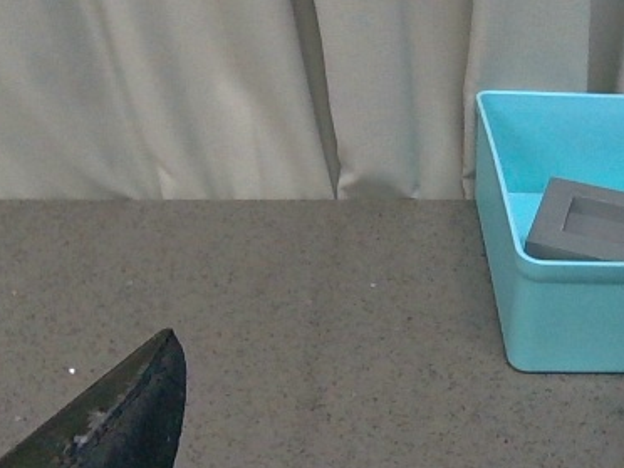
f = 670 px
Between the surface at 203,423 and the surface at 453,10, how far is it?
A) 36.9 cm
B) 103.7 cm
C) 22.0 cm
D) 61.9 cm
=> A
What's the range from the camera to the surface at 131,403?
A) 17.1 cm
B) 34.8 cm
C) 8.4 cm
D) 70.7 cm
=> C
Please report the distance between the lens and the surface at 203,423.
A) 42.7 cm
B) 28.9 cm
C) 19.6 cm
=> A
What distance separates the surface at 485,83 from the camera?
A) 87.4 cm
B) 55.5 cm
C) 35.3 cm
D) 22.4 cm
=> B
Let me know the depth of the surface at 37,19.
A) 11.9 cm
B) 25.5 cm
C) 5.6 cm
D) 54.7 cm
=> D
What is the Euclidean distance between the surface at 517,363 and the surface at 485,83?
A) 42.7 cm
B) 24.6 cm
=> B
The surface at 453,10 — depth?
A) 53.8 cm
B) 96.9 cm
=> A
